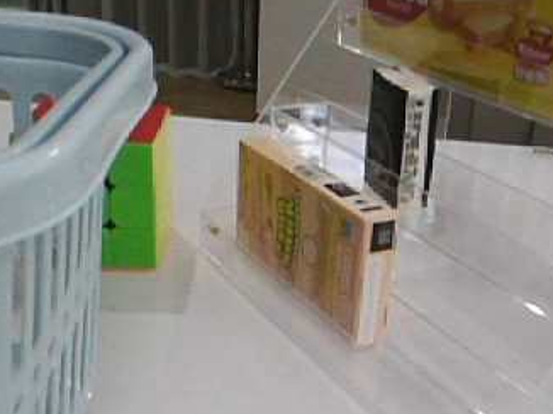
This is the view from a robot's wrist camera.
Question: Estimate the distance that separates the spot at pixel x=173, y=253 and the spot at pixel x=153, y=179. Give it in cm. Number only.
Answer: 7.6

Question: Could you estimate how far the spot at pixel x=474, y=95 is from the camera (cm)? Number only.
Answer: 50.0

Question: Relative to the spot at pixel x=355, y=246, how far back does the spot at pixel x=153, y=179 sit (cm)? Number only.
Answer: 8.6

